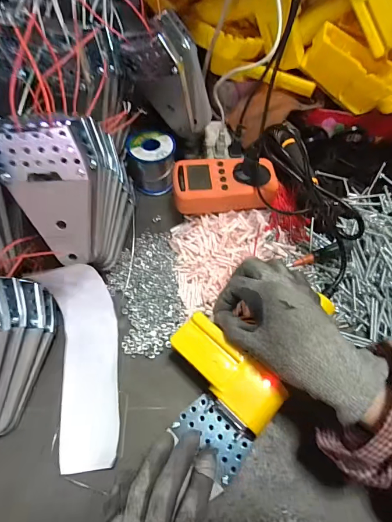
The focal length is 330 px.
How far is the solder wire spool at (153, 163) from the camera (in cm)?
47.1
